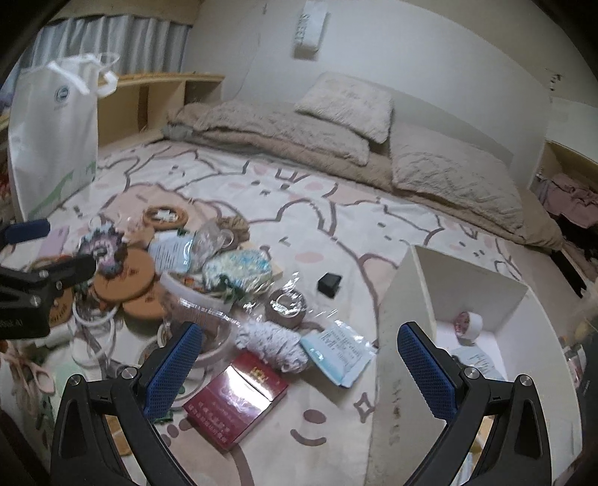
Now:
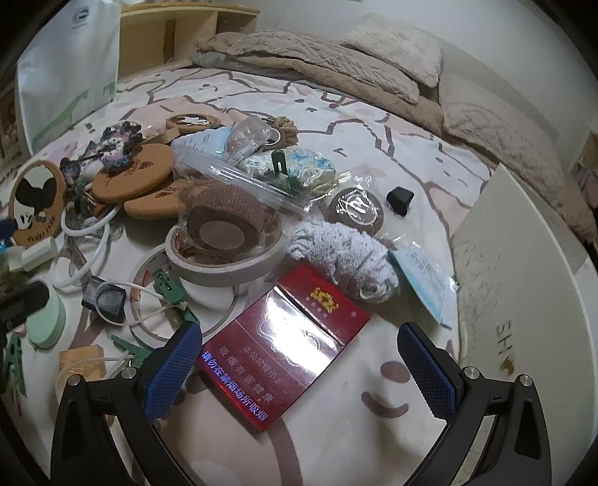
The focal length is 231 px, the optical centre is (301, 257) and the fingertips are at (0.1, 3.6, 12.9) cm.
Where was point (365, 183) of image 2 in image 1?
[292, 283]
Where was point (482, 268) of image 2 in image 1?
[390, 336]
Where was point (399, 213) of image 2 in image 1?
[328, 295]
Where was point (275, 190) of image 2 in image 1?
[224, 301]
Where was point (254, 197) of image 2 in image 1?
[209, 311]
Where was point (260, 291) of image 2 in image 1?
[221, 367]
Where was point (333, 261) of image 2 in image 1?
[262, 350]
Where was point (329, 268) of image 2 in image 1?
[260, 354]
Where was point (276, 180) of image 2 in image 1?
[225, 292]
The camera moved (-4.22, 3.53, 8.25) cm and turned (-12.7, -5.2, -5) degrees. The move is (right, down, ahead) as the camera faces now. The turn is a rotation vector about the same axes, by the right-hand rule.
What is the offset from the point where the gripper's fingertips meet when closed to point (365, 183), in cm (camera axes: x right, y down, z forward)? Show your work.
In image 1: (292, 283)
Lens distortion: too large to triangulate
Estimated depth ≈ 19.5 cm
Right of the camera ≈ 5.8 cm
Down from the camera ≈ -6.6 cm
From the fingertips = (right, down, depth) − fingertips = (5.8, -6.6, 19.5) − (0.1, 3.6, 12.9) = (5.7, -10.2, 6.6) cm
Between the fingers? no
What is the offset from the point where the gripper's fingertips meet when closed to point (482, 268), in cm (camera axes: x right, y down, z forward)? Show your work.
In image 1: (390, 336)
Lens distortion: too large to triangulate
Estimated depth ≈ 15.6 cm
Right of the camera ≈ 15.8 cm
Down from the camera ≈ 1.0 cm
From the fingertips = (right, down, depth) − fingertips = (15.8, 1.0, 15.6) − (0.1, 3.6, 12.9) = (15.7, -2.6, 2.7) cm
Between the fingers? no
